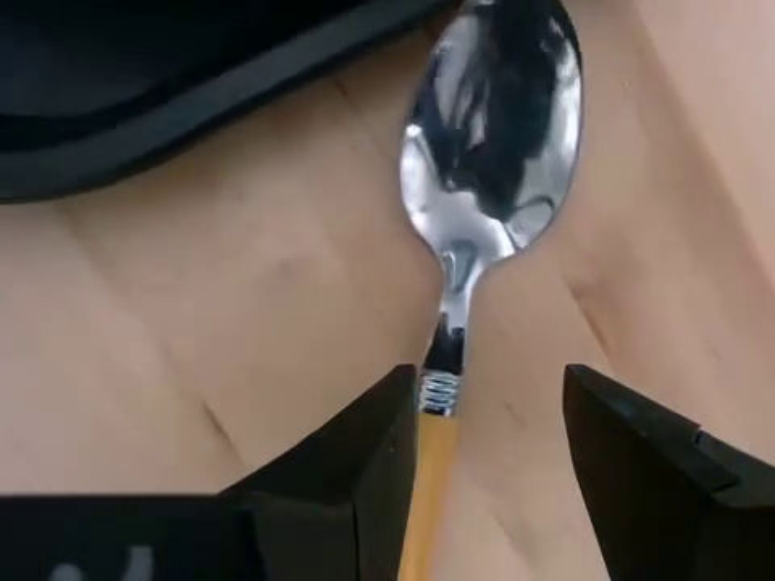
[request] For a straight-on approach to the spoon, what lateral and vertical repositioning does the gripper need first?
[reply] 0.0 inches to the left, 2.0 inches up.
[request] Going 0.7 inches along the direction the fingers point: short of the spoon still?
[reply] Yep.
